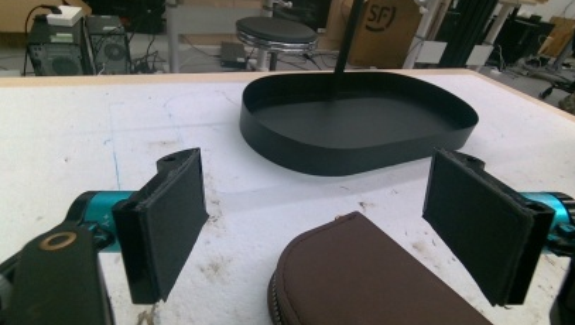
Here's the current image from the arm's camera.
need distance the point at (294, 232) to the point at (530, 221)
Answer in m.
0.159 m
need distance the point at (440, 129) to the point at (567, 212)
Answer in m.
0.339 m
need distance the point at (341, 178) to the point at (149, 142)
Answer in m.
0.171 m
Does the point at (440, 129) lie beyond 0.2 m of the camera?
yes
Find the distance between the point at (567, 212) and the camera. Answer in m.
0.075 m
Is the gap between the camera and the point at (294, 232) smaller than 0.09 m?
no
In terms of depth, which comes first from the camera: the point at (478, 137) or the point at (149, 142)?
the point at (149, 142)
